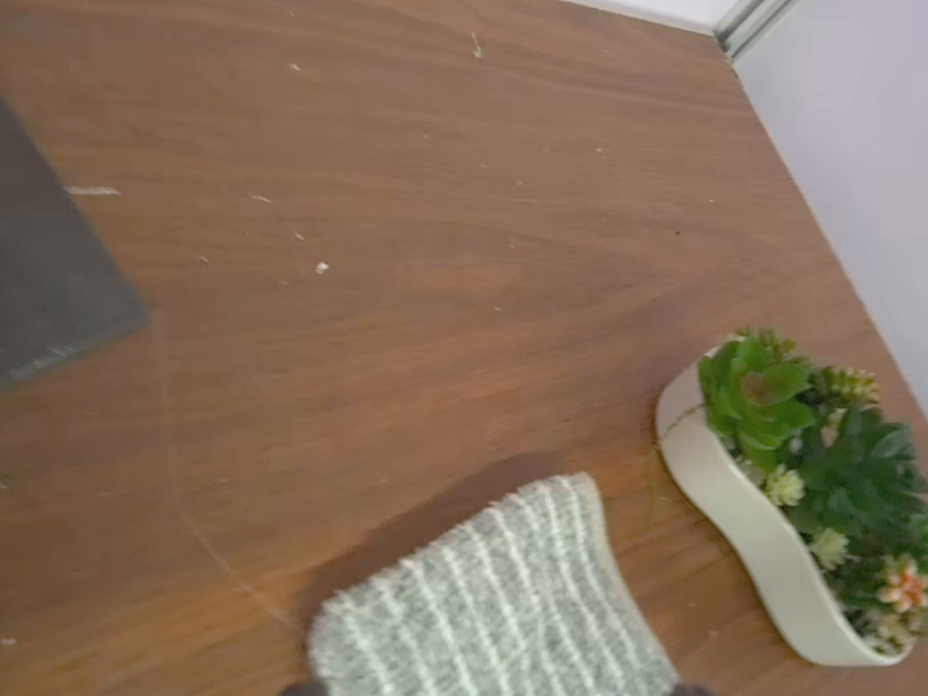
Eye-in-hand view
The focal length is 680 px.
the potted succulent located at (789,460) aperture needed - 3.7 inches
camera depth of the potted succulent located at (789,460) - 12.6 inches
